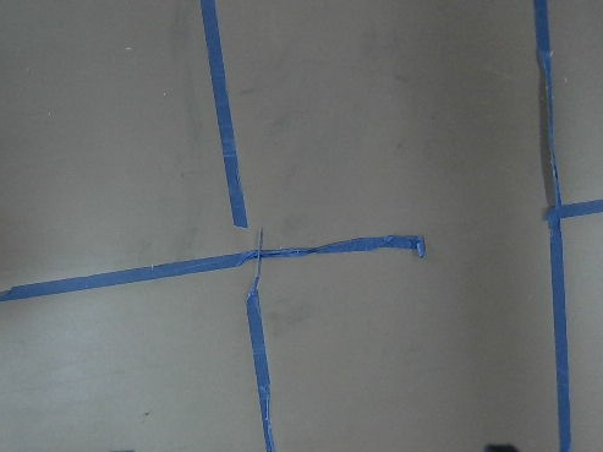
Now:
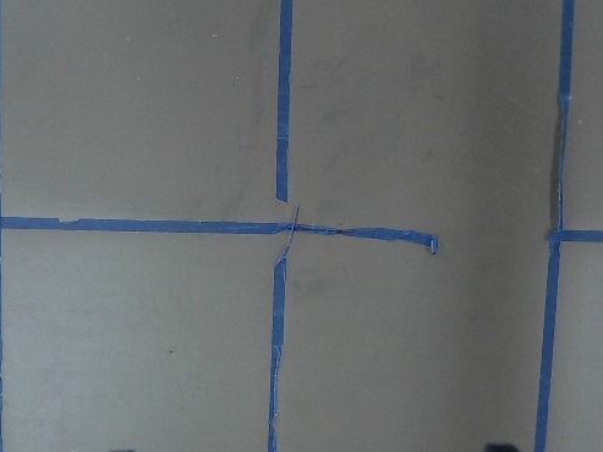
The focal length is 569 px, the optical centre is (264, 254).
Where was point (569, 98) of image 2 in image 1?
[550, 55]
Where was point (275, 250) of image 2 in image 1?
[244, 283]
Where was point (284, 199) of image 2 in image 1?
[243, 224]
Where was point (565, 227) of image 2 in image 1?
[564, 202]
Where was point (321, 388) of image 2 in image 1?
[319, 424]
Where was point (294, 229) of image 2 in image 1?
[260, 256]
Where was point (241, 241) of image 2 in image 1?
[203, 280]
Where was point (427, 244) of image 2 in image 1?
[413, 247]
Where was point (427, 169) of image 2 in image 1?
[400, 163]
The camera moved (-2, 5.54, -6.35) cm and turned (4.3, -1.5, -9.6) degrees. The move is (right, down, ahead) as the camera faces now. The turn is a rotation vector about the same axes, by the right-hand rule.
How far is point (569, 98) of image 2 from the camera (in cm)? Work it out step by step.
In image 1: (550, 55)
Lens distortion: small
Corrected for the turn = (550, 55) rotated by (-4.3, 1.5, 9.6) degrees = (589, 150)
Disparity in y = 150 - 98 = 52 px
Pixels from centre = 150 - 254 = -104 px
Depth = (focal length × move down - pixels from centre × move ahead) / disparity = (569 × 5.54 - (-104) × (-6.35)) / 52 = (3152.26 - 660.4) / 52 = 2491.86 / 52 = 47.9 cm
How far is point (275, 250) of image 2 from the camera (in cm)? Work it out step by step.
In image 1: (244, 283)
Lens distortion: small
Corrected for the turn = (244, 283) rotated by (-4.3, 1.5, 9.6) degrees = (251, 323)
Disparity in y = 323 - 250 = 73 px
Pixels from centre = 323 - 254 = 69 px
Depth = (focal length × move down - pixels from centre × move ahead) / disparity = (569 × 5.54 - 69 × (-6.35)) / 73 = (3152.26 - (-438.15)) / 73 = 3590.41 / 73 = 49.2 cm
